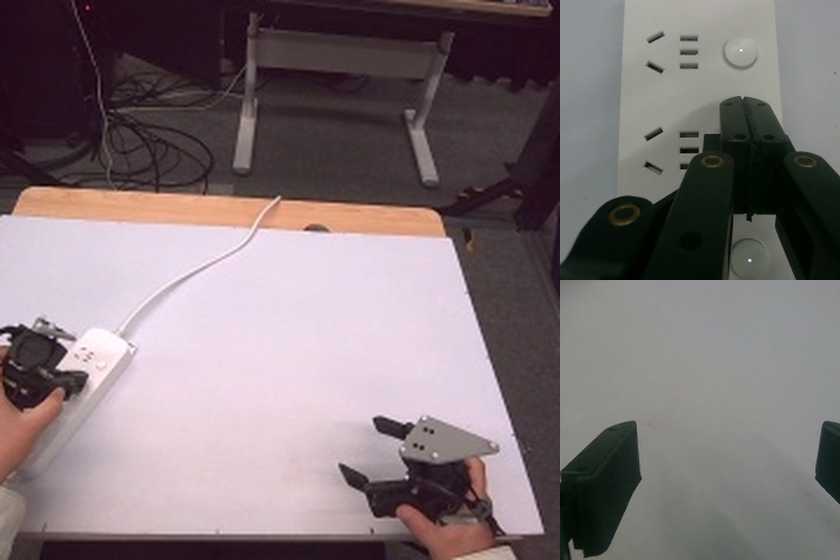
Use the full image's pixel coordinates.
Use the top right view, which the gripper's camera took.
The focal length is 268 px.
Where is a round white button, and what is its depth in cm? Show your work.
Pixel: (741, 52)
Endpoints: (725, 52), (757, 52)
Span in pixels = 757 - 725 = 32 px
Physical span ≈ 1.4 cm
Distance from the camera = focal length × physical span / span in pixels = 268 × 1.4 / 32 = 11.7 cm
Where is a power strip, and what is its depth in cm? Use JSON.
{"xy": [700, 78], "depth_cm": 11.3}
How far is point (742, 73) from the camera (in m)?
0.12
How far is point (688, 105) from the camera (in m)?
0.11
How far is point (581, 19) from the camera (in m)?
0.15
